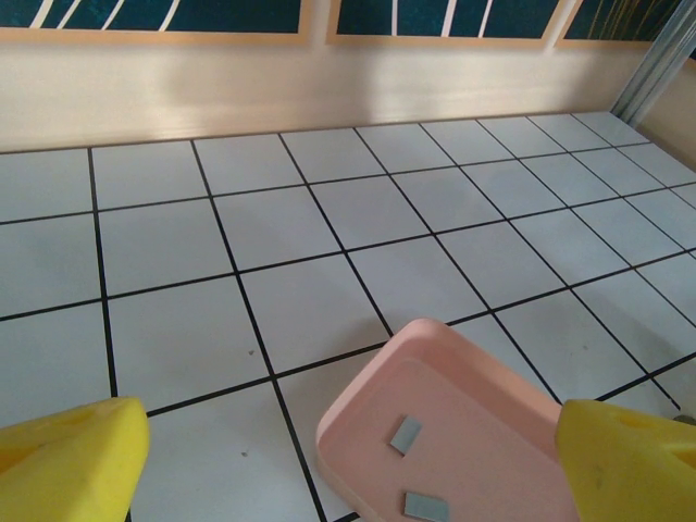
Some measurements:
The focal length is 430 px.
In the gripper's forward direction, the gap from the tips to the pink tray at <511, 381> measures 15.8 cm.
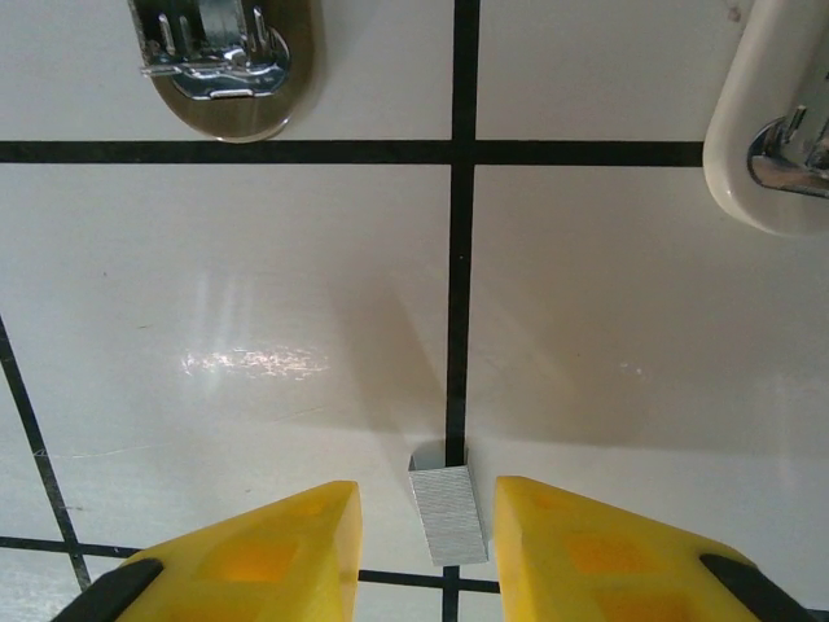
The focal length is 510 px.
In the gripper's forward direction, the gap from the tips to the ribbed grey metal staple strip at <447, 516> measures 1.5 cm.
